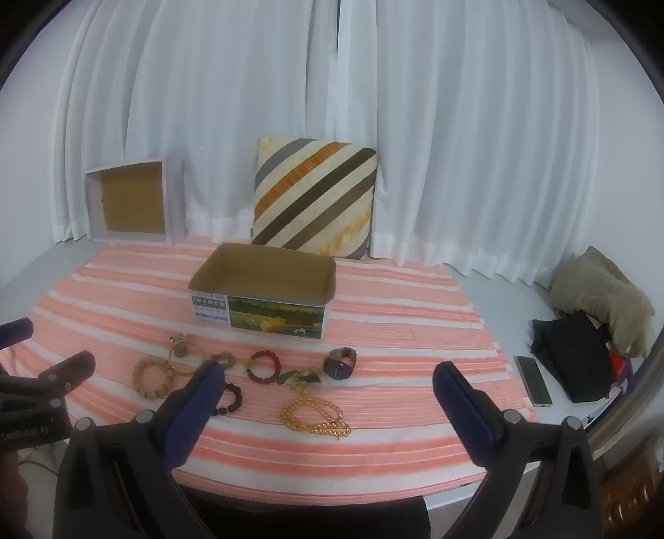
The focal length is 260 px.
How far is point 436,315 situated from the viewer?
61.3cm

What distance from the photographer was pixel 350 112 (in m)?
0.686

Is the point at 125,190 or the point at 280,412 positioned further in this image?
the point at 125,190

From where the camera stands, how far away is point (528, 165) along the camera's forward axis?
0.651 m

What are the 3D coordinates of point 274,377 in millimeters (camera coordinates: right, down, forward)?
(-87, 153, 395)

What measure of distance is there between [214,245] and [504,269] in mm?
1135

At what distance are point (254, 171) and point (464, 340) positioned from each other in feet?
2.609

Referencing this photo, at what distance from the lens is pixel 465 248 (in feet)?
2.752

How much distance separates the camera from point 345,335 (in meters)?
0.514

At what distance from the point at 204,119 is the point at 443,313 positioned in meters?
0.943

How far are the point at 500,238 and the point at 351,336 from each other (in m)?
0.749

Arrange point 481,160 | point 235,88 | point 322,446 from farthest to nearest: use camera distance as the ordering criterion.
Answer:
point 481,160 → point 235,88 → point 322,446

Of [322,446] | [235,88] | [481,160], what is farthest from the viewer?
[481,160]

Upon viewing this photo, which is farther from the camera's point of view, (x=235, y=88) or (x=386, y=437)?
(x=235, y=88)

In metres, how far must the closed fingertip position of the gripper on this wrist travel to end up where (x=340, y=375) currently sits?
0.300

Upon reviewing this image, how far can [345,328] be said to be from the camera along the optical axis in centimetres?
53.2

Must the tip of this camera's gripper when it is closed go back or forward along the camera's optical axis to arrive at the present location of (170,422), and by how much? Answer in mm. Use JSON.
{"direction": "back", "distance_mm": 71}

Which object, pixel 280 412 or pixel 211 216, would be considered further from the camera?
pixel 211 216

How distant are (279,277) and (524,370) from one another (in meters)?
0.656

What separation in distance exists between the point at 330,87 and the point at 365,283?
0.637 metres

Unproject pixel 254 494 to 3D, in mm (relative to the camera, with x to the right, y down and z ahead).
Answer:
(-90, 257, 225)

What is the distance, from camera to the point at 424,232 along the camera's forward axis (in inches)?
32.10

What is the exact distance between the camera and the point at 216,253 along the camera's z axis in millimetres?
561

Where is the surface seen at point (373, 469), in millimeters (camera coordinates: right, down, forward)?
(62, 249, 275)

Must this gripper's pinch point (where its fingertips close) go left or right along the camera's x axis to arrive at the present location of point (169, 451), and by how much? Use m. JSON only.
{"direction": "left", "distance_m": 0.048}

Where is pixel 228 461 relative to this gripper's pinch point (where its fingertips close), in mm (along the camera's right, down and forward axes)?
(-132, 195, 128)

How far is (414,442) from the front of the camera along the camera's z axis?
31.5 cm
